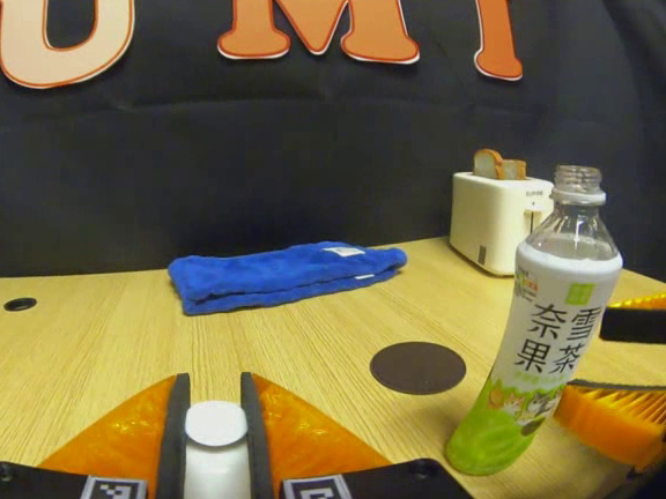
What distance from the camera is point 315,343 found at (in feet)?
1.349

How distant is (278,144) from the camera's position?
1.969 ft

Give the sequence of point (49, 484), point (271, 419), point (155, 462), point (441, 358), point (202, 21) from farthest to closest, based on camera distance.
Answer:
point (202, 21), point (441, 358), point (271, 419), point (155, 462), point (49, 484)

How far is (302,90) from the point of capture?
576 millimetres

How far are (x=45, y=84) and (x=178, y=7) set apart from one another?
27.2 centimetres

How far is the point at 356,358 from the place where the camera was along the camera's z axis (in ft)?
1.244

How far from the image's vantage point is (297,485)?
0.246ft

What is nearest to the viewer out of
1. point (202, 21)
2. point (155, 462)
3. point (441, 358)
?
point (155, 462)

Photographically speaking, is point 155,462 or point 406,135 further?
point 406,135

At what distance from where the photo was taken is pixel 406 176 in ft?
2.291

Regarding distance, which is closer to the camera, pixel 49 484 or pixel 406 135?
pixel 49 484

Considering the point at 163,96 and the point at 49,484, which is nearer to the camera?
the point at 49,484

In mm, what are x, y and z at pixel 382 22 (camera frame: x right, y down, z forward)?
(127, -450, 554)

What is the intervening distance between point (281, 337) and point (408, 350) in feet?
0.486

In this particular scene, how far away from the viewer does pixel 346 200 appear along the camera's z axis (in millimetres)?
677

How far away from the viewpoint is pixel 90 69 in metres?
0.436

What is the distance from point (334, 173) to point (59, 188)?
48.5 cm

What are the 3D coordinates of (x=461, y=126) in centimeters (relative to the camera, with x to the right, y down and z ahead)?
(28.0, -26.6, 68.8)

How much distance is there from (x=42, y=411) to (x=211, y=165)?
48.8 cm

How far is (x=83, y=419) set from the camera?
234 mm

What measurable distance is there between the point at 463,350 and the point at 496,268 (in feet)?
0.770

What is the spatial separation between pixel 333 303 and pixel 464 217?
0.301 metres

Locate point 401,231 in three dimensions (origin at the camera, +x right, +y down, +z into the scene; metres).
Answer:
(0.143, -0.039, 0.754)
